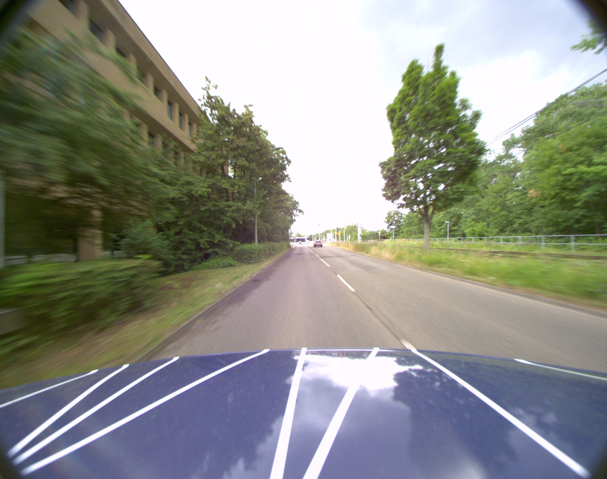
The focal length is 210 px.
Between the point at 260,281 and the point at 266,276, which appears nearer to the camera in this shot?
the point at 260,281

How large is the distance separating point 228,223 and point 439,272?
11.6m

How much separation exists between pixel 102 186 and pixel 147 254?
311 inches

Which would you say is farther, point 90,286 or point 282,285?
point 282,285

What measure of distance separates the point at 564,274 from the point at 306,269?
31.2 feet

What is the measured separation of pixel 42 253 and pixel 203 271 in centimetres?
687

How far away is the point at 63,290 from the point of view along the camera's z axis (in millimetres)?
2968

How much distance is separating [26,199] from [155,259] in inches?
286

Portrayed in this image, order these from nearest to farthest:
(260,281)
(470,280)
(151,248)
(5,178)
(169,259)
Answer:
1. (5,178)
2. (470,280)
3. (260,281)
4. (151,248)
5. (169,259)

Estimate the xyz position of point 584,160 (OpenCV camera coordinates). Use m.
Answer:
(20.86, -6.06, 15.89)

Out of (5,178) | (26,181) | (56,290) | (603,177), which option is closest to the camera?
(56,290)

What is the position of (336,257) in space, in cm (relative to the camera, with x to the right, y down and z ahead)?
(282, 142, 1914)

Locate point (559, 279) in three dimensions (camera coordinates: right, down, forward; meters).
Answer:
(6.27, 0.94, 5.25)

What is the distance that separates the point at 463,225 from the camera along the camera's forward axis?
34955 mm

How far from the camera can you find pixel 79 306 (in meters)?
3.25

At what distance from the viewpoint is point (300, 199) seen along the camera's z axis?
41.9 m

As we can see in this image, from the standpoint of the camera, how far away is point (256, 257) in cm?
1428

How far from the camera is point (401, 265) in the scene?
38.1 ft

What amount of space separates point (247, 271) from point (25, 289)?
8718 millimetres

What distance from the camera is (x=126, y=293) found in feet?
13.9

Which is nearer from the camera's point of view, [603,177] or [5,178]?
[5,178]

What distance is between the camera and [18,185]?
3.37 meters

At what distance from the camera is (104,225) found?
6231 mm
